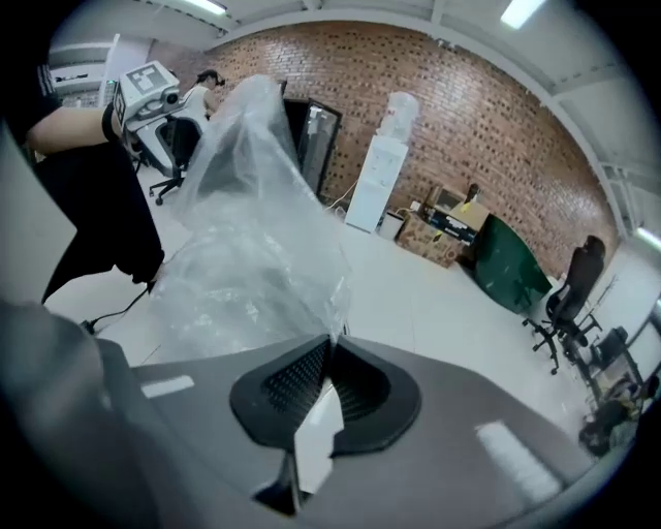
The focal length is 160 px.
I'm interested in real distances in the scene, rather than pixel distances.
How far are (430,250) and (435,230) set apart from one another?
197 mm

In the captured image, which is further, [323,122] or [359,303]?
[323,122]

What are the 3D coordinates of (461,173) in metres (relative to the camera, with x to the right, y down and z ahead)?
(1.388, -0.920, 1.251)

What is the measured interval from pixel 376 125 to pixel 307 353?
196.9cm

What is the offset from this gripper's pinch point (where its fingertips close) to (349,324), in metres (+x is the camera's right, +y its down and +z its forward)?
(0.081, 0.209, 0.484)

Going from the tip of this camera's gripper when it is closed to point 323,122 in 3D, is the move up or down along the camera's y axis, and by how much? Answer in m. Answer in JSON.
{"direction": "up", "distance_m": 1.420}

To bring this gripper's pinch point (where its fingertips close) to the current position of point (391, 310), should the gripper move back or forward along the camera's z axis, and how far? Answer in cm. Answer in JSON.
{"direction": "forward", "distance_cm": 61.0}

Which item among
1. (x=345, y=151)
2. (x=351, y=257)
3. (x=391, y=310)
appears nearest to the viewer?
(x=391, y=310)

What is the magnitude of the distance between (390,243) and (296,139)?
1365mm

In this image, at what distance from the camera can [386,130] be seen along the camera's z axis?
1069 mm

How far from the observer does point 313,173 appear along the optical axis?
5.250 feet

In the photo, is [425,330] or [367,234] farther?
[367,234]

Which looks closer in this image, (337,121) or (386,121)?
(386,121)

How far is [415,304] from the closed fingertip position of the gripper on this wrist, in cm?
87.3

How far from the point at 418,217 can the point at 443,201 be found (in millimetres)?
285

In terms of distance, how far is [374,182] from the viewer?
1.249 m

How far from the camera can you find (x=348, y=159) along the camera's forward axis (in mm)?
1585

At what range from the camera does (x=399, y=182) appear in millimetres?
1536

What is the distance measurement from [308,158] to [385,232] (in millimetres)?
1111

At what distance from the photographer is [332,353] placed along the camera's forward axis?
0.099 m

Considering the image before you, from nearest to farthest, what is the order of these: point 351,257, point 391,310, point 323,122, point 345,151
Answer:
point 391,310 < point 351,257 < point 323,122 < point 345,151

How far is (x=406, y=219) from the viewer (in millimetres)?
1423

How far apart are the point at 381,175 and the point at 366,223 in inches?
18.20

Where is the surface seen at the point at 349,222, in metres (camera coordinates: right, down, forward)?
(0.182, -0.360, 1.504)

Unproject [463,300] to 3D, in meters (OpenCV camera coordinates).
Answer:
(1.028, 0.319, 0.981)

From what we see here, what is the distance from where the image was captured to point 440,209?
47.12 inches

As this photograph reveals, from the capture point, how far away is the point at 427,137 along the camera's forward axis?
1.217m
